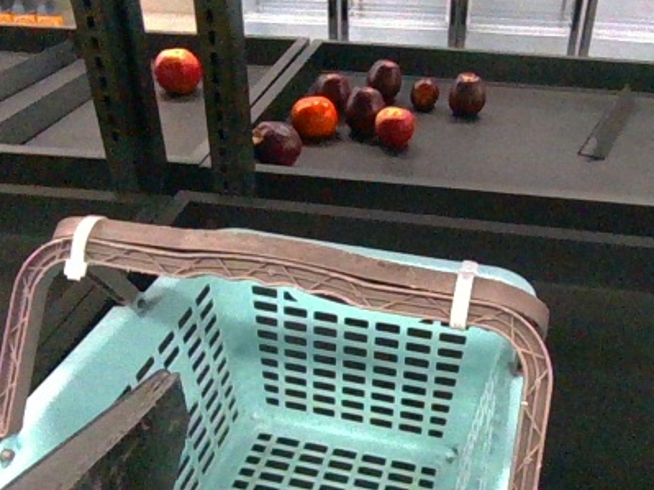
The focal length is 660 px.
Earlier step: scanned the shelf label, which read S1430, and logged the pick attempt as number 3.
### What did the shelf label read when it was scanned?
The shelf label read S1430.

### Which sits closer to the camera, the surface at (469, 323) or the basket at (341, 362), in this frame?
surface at (469, 323)

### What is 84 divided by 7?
It is 12

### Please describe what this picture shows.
An empty shopping basket with a raised handle sits in front of dark shelving that holds several red, orange and dark purple fruits.

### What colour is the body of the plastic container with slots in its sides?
Light teal

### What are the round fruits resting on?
They are resting on dark shelves.

